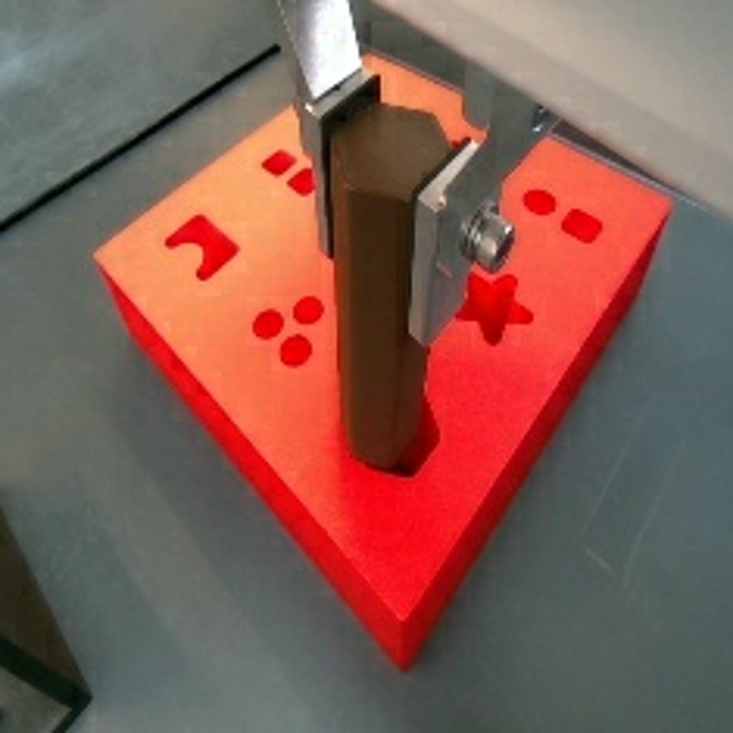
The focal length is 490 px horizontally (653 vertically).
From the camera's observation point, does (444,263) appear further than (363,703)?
No

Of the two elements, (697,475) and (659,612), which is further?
(697,475)

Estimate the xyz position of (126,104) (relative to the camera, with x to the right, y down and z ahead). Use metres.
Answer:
(-0.205, -0.168, 0.412)

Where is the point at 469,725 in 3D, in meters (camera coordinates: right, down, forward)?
(0.041, 0.107, 0.192)

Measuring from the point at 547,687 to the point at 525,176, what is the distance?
0.203 m

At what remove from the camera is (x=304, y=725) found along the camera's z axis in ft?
0.639

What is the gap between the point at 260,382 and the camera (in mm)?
219

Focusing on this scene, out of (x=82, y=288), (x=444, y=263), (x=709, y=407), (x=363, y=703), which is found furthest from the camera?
(x=82, y=288)

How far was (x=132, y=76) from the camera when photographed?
416 mm

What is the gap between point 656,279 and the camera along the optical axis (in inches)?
12.07

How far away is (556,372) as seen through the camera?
0.214m

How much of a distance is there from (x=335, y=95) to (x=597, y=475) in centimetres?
19.0

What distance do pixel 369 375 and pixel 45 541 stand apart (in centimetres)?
18.8

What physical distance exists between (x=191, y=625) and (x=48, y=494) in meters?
0.104

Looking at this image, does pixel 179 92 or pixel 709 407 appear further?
pixel 179 92

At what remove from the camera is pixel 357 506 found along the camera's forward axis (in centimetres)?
18.7

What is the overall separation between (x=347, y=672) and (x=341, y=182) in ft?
0.502

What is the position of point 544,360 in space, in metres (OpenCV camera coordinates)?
(0.079, -0.002, 0.217)

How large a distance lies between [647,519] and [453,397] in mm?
107

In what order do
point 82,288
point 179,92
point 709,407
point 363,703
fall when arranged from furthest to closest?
1. point 179,92
2. point 82,288
3. point 709,407
4. point 363,703

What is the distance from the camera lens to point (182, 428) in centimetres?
26.9

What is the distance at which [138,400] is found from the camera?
280 mm

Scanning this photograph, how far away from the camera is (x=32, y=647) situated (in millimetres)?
175
